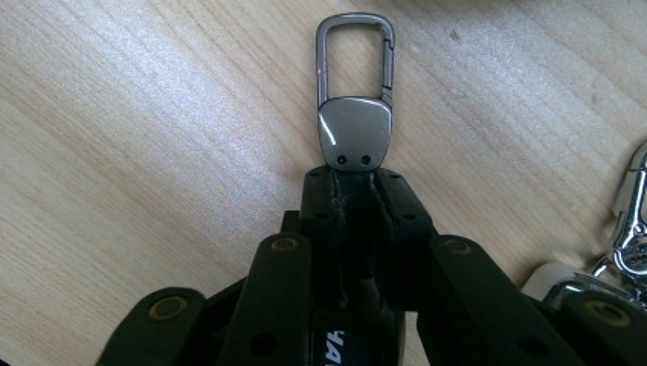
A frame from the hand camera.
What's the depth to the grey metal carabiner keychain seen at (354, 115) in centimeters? 8.0 cm
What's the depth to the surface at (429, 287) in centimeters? 7.0 cm
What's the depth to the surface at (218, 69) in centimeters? 9.6 cm
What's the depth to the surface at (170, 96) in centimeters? 9.8 cm
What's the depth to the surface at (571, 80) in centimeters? 9.5 cm
